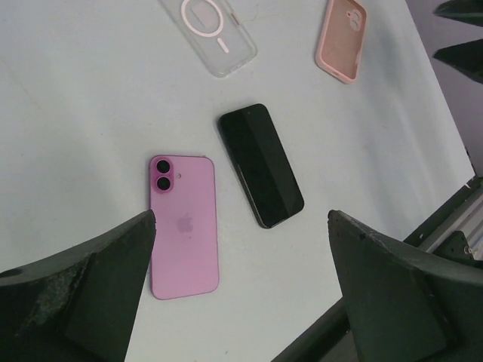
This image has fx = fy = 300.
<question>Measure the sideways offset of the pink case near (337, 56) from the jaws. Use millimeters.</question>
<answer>148 mm right</answer>
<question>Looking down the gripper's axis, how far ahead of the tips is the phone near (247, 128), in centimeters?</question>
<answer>Roughly 19.7 cm</answer>
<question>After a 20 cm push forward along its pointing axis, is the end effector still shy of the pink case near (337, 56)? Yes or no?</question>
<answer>Yes</answer>
